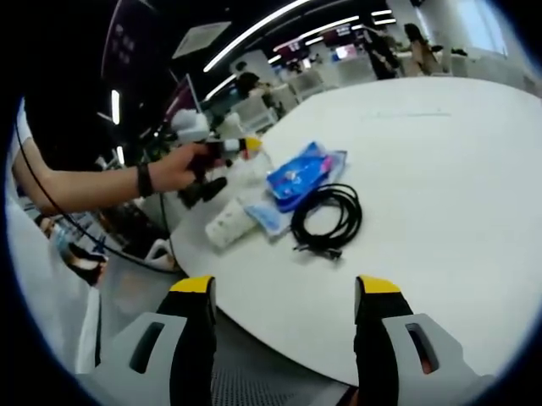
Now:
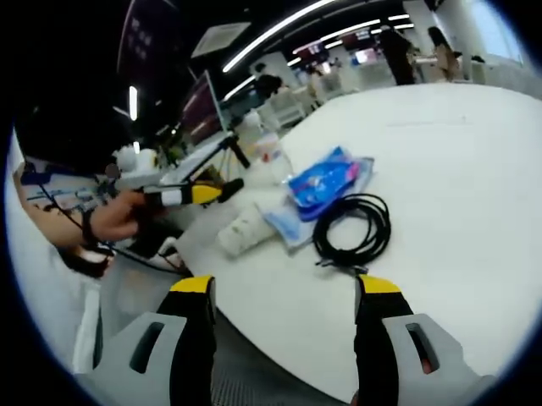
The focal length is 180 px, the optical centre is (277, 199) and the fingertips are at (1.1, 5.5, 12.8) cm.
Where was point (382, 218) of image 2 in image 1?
[353, 205]
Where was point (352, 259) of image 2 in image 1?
[327, 243]
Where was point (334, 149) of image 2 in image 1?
[310, 144]
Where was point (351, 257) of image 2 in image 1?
[325, 241]
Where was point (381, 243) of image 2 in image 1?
[353, 227]
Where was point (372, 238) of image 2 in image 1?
[344, 223]
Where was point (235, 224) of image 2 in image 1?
[220, 218]
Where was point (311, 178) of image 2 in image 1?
[288, 173]
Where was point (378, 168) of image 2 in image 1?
[351, 160]
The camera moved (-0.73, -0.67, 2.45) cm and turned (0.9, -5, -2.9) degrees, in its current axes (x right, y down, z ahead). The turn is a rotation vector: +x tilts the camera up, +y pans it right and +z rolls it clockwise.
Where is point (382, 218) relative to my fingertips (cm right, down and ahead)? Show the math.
Match in image 1: (353, 205)
Lens distortion: too large to triangulate
Depth ≈ 19.7 cm
Right of the camera ≈ 13.0 cm
Down from the camera ≈ 2.4 cm
From the fingertips = (right, down, depth) - fingertips = (13.0, 2.4, 19.7) - (1.1, 5.5, 12.8) = (11.9, -3.1, 6.9) cm
Would the fingertips close on that exact spot? no
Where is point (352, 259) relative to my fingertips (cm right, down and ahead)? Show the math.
Match in image 1: (327, 243)
Lens distortion: too large to triangulate
Depth ≈ 18.1 cm
Right of the camera ≈ 8.4 cm
Down from the camera ≈ 6.7 cm
From the fingertips = (right, down, depth) - fingertips = (8.4, 6.7, 18.1) - (1.1, 5.5, 12.8) = (7.3, 1.2, 5.3) cm
Would the fingertips close on that exact spot? no
